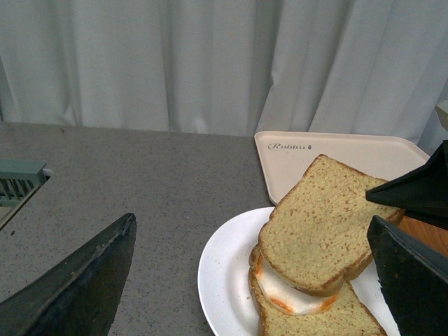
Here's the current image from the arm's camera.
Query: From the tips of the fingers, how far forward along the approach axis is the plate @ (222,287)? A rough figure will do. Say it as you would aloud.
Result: Five inches.
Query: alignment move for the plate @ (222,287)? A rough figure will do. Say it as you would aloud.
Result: Left: zero inches, down: seven inches.
